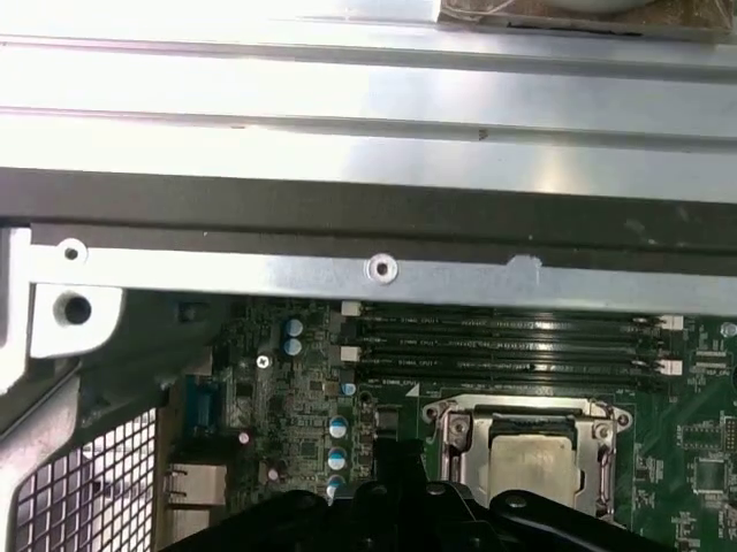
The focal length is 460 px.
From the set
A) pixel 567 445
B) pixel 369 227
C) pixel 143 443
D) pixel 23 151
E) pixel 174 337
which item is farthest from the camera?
pixel 23 151

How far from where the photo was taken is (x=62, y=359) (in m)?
0.082

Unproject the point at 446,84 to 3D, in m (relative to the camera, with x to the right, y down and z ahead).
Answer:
(0.044, -0.108, 0.250)

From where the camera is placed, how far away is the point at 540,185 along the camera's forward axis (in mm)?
250

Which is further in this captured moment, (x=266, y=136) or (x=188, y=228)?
(x=266, y=136)

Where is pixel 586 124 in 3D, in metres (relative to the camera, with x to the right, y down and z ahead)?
(0.122, -0.086, 0.250)

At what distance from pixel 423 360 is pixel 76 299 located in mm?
166

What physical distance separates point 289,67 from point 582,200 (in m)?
0.217

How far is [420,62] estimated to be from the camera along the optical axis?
25.0 centimetres

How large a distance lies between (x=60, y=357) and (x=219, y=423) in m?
0.153

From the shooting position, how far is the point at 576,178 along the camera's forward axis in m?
0.250

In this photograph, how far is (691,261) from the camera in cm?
7.3

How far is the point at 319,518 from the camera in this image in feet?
0.327

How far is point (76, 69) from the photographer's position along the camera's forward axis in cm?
24.2

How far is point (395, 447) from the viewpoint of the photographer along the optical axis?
147 millimetres

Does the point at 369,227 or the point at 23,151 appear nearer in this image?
the point at 369,227

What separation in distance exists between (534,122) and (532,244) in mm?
205

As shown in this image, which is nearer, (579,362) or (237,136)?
(579,362)

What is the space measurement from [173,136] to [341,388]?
0.162m

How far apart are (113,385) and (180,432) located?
0.103 meters

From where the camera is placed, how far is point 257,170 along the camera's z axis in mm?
247

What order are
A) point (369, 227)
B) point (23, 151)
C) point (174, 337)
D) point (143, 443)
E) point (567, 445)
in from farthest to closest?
point (23, 151) → point (567, 445) → point (143, 443) → point (174, 337) → point (369, 227)

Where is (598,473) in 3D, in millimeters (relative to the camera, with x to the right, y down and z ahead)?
(110, 91, 215)
